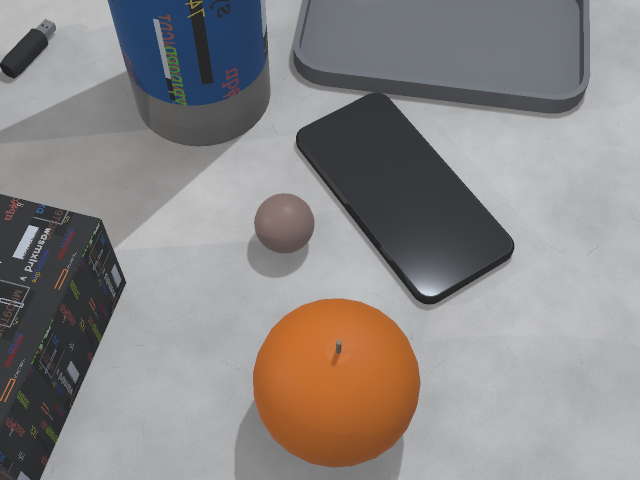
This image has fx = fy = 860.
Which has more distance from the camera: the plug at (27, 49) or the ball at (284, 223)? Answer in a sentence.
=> From the camera's viewpoint, the farther of the ball at (284, 223) and the plug at (27, 49) is the plug.
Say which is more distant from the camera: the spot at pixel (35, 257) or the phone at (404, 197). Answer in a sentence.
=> As for the spot at pixel (35, 257) and the phone at (404, 197), the farther away is the phone at (404, 197).
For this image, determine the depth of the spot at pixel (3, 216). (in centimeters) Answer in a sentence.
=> The spot at pixel (3, 216) has a depth from the camera of 43.3 cm.
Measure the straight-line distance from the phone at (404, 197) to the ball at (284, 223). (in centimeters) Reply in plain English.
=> Straight-line distance, the phone at (404, 197) to the ball at (284, 223): 8.1 cm.
